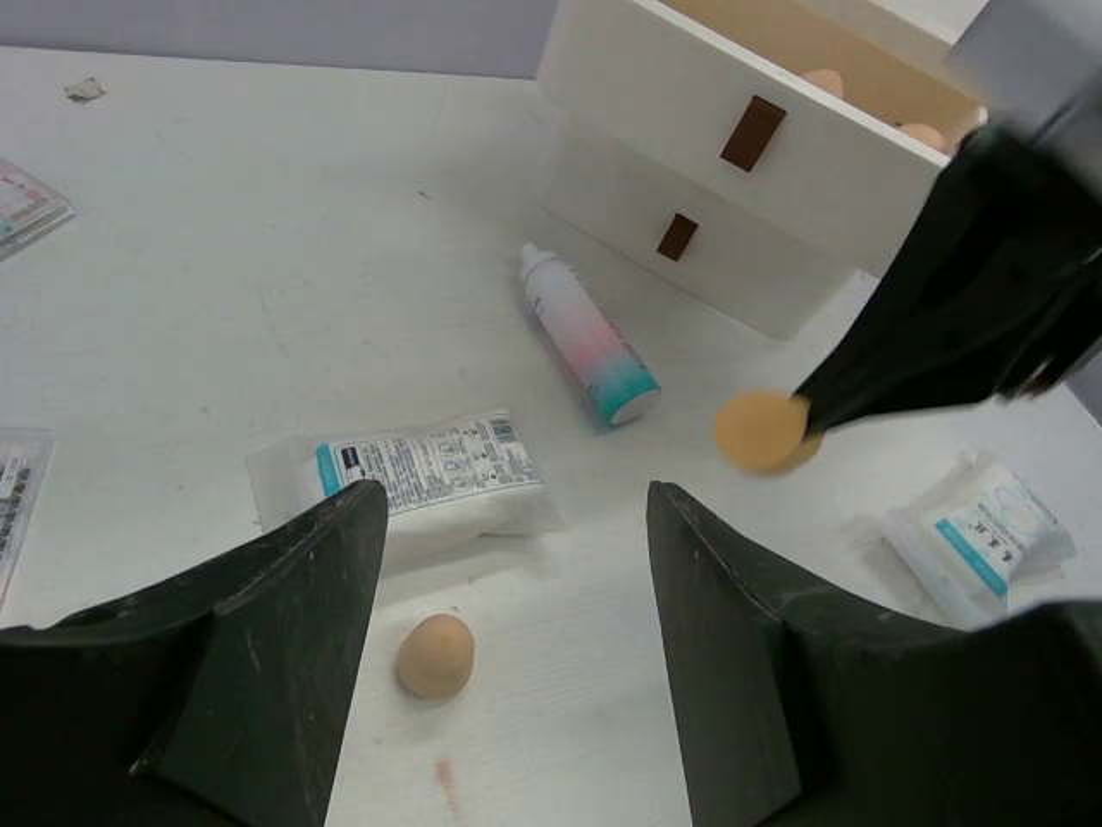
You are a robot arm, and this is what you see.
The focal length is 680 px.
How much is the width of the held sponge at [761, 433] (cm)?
About 3.7 centimetres
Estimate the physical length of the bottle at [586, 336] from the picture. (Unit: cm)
About 15.9 centimetres
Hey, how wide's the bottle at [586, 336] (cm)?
About 4.0 centimetres
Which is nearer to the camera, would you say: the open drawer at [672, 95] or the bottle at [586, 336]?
The open drawer
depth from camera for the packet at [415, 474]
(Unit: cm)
About 37.3 centimetres
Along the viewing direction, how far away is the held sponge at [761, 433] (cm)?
About 28.8 centimetres
